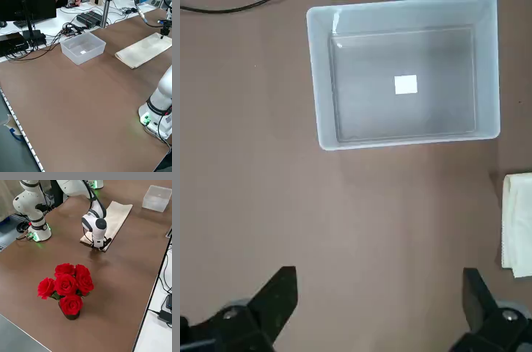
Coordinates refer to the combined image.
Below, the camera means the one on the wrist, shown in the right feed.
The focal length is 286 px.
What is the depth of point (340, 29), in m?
0.560
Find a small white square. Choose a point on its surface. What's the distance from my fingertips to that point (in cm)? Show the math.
Where the fingertips would meet: at (381, 272), depth: about 15.6 cm
Small white square: at (406, 84), depth: about 59.0 cm
Ahead = object depth - fingertip depth = 59.0 - 15.6 = 43.4 cm
Right of the fingertips: about 2.9 cm
Down from the fingertips: about -25.0 cm
Distance = sqrt(ahead^2 + right^2 + down^2) = sqrt(43.4^2 + 2.9^2 + (-25.0)^2) = 50.2 cm
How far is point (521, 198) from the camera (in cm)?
60.6
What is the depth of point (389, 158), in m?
0.608
